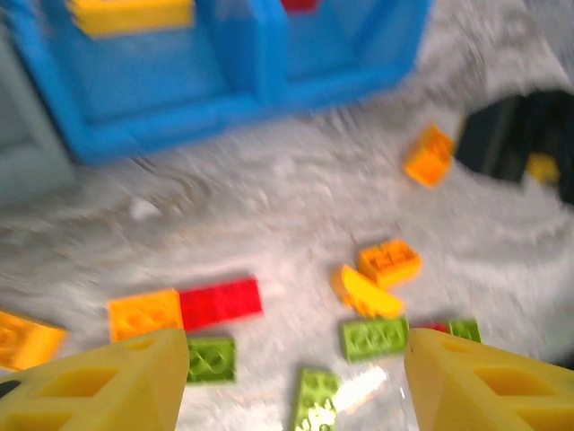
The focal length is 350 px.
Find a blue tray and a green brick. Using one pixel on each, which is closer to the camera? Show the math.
Blue tray: at (136, 94), depth ≈ 31.7 cm
Green brick: at (212, 355), depth ≈ 26.5 cm
Depths: 26.5 < 31.7
Closer: green brick
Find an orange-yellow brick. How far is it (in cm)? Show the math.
Position in the image: (138, 314)
Opposite edges: (110, 321), (179, 307)
Size in the image = √((179 - 110)² + (321 - 307)²) = 70 px
Physical size ≈ 4.8 cm
Depth = focal length × physical size / size in the image = 350 × 4.8 / 70 = 24.0 cm
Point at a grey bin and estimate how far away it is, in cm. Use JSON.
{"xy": [37, 168], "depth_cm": 23.1}
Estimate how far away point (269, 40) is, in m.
0.25
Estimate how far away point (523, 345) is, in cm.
36.2
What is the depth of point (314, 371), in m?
0.30
